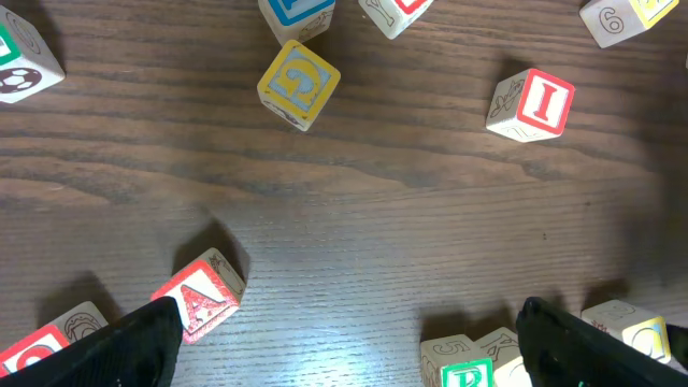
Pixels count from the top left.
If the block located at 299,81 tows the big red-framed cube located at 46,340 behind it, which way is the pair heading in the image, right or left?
Right.
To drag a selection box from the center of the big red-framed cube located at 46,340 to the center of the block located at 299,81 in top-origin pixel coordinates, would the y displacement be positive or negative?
Negative.
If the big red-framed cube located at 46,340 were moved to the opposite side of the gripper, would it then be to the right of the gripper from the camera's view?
Yes.
